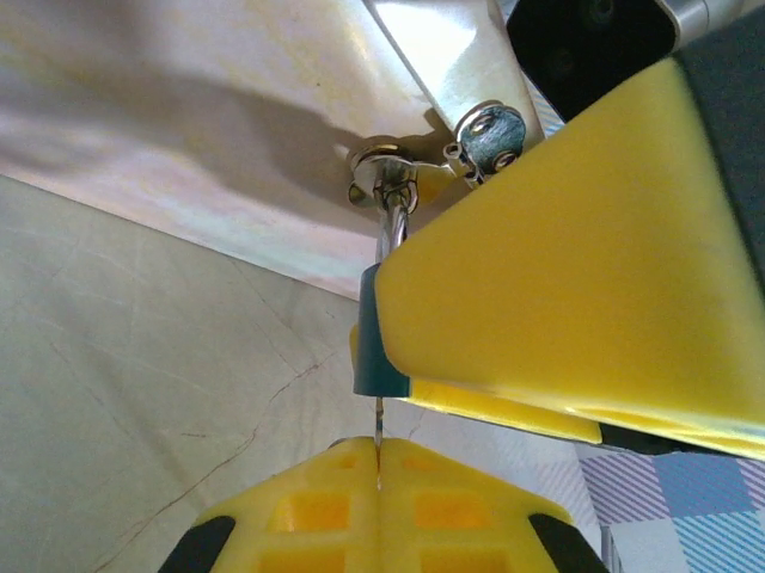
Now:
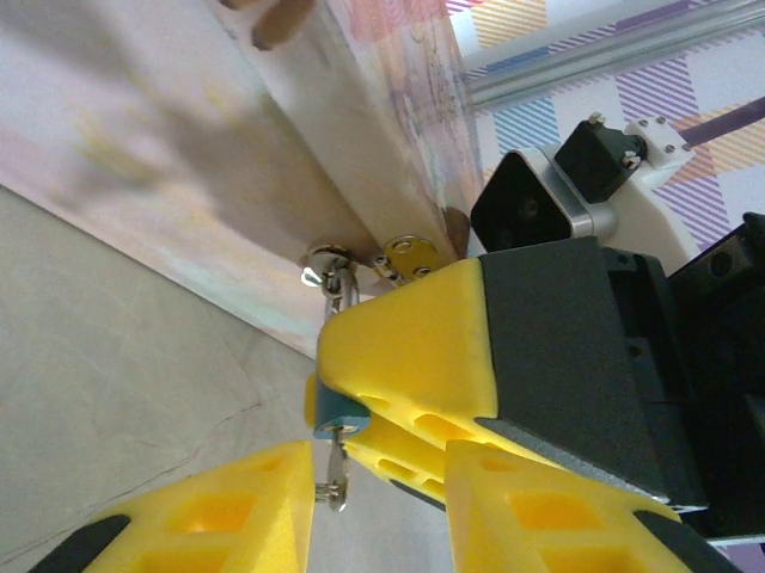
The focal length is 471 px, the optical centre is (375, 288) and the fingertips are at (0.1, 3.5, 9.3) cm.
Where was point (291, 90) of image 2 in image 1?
out of view
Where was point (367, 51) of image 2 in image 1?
out of view
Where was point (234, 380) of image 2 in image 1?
[282, 342]
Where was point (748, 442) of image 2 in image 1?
out of view
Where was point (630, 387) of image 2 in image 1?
out of view
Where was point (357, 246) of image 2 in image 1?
[418, 138]
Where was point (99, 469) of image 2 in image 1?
[141, 474]
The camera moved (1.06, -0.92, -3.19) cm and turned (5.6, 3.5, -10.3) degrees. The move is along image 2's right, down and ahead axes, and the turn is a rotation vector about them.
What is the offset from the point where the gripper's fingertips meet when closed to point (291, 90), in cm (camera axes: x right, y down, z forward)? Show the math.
Match in image 1: out of view, so can't triangulate
Depth by eye: about 7.8 cm
Right of the camera = (x - centre x) * depth / focal length = (291 - 375) * 7.8 / 471 = -1.4 cm
Down from the camera = (y - centre y) * depth / focal length = (90 - 288) * 7.8 / 471 = -3.3 cm
From the fingertips = (right, down, depth) - fingertips = (-1.4, -3.3, 7.8) - (0.1, 3.5, 9.3) = (-1.5, -6.8, -1.5) cm
Between the fingers? no
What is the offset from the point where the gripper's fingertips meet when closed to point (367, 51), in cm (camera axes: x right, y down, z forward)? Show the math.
Match in image 1: out of view, so can't triangulate
Depth by eye: about 8.1 cm
Right of the camera = (x - centre x) * depth / focal length = (367 - 375) * 8.1 / 471 = -0.1 cm
Down from the camera = (y - centre y) * depth / focal length = (51 - 288) * 8.1 / 471 = -4.1 cm
From the fingertips = (right, down, depth) - fingertips = (-0.1, -4.1, 8.1) - (0.1, 3.5, 9.3) = (-0.2, -7.6, -1.2) cm
Between the fingers? no
